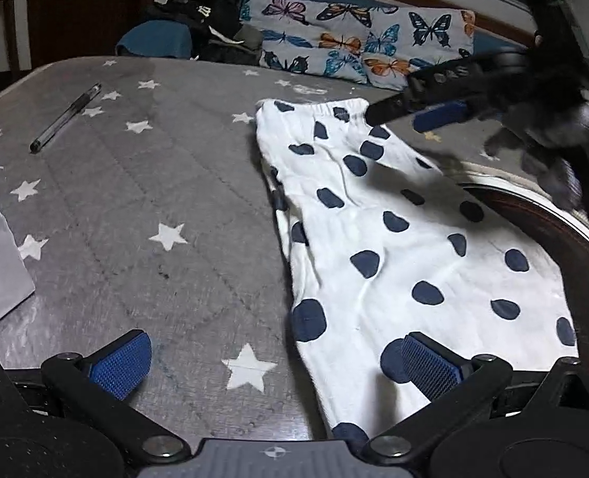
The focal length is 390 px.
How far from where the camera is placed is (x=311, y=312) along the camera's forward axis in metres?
0.18

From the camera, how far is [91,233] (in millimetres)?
214

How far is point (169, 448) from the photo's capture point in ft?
0.19

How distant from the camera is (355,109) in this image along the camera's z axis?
0.36 m

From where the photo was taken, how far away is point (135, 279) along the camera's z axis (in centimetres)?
19.4

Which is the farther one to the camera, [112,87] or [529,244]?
[112,87]

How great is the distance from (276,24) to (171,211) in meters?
1.64

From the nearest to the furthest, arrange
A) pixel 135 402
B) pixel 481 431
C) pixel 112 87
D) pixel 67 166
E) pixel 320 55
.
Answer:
pixel 481 431
pixel 135 402
pixel 67 166
pixel 112 87
pixel 320 55

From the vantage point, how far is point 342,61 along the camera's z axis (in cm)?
157.9

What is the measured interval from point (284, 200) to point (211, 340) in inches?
4.41

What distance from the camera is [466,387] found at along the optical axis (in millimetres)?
81

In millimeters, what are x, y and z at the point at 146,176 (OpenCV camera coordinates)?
(-107, -45, 267)

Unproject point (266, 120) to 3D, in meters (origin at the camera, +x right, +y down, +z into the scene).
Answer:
(-0.022, -0.097, 0.311)

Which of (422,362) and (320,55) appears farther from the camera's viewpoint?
(320,55)

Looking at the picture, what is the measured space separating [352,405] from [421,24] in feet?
6.26

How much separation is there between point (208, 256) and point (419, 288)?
0.394 feet

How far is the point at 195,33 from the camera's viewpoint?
4.248 ft
